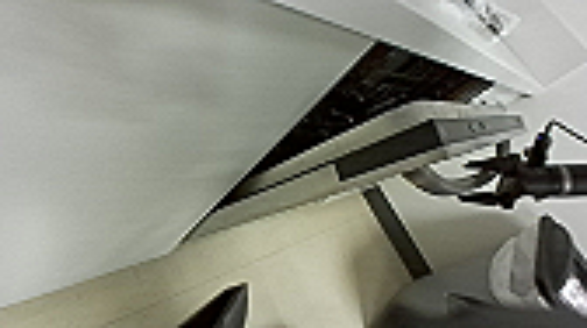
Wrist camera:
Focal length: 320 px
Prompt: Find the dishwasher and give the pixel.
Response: (x=386, y=148)

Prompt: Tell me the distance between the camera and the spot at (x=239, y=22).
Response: approx. 24.5 cm

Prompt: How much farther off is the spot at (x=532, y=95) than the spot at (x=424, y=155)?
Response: approx. 84.5 cm

